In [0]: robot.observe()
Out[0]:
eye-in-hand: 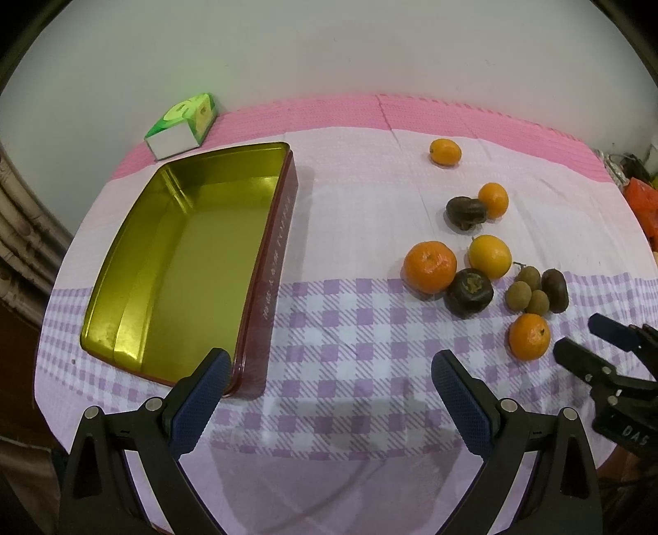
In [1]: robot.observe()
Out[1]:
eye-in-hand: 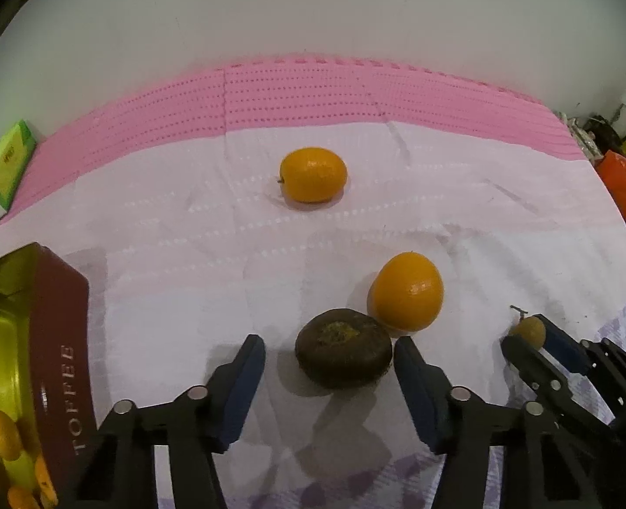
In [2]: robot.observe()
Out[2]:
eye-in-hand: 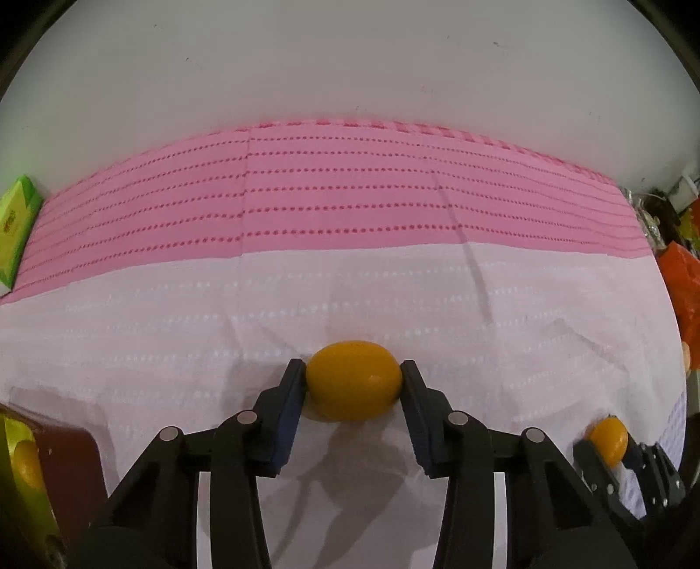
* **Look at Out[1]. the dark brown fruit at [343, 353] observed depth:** 10.5 cm
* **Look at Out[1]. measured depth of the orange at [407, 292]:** 11.9 cm
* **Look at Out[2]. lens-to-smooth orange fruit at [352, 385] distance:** 9.5 cm
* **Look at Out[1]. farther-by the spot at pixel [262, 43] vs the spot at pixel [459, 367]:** 11.4 cm
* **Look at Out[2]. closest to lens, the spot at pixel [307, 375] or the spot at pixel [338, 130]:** The spot at pixel [307, 375]
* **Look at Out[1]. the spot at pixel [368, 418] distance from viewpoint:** 11.8 cm
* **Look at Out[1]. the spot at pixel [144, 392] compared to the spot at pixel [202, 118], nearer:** The spot at pixel [144, 392]
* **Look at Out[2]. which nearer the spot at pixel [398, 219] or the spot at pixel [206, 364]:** The spot at pixel [206, 364]
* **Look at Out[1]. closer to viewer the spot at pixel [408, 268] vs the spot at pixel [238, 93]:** The spot at pixel [408, 268]
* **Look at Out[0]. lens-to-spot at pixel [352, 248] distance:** 22.0 cm
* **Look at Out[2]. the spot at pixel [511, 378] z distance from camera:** 12.3 cm
